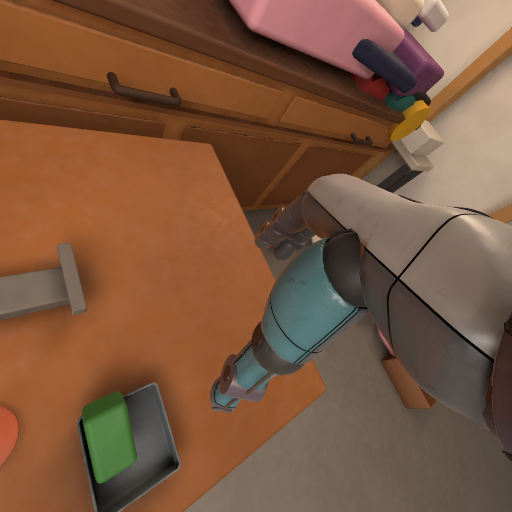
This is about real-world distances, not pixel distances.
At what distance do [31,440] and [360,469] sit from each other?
168.2 cm

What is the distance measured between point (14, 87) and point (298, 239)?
903 mm

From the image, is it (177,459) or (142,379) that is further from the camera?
(142,379)

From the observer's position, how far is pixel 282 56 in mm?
943

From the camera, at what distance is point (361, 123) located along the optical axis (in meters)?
1.456

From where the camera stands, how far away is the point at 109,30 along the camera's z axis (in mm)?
637

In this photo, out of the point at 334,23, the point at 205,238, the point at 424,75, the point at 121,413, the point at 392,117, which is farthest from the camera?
the point at 392,117

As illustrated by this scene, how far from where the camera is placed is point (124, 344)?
0.443 metres

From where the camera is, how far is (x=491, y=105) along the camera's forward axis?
1.845 meters

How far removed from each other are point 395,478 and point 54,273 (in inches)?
80.59

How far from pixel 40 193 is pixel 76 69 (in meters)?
0.422

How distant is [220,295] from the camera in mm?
582

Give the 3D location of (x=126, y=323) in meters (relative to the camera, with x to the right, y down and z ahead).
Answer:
(-0.237, 0.124, 0.460)

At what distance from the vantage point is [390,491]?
1437mm

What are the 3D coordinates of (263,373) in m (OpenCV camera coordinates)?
(0.004, 0.063, 0.134)

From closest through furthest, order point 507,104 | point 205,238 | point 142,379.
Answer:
1. point 142,379
2. point 205,238
3. point 507,104

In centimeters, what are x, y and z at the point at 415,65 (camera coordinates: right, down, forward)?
(78.4, -93.6, 123.2)

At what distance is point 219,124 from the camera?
3.448 feet

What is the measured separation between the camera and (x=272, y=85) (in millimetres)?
987

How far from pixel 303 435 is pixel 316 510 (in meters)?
0.297

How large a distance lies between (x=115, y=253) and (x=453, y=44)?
2.836 metres

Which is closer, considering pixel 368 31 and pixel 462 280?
pixel 462 280

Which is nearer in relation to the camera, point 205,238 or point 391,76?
point 205,238
